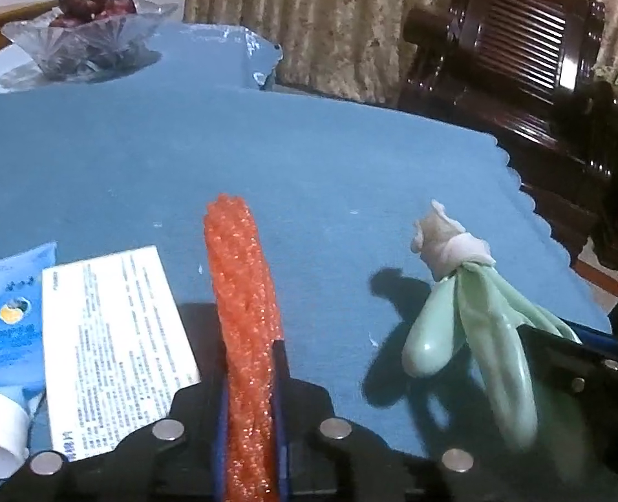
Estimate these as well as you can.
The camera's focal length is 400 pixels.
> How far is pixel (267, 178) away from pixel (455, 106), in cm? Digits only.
103.2
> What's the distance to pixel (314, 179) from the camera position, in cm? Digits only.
29.5
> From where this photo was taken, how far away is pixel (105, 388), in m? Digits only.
0.113
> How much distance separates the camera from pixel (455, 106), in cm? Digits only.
110.8
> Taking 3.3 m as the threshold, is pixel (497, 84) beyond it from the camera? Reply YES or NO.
NO
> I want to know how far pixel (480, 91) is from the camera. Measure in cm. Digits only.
143.3
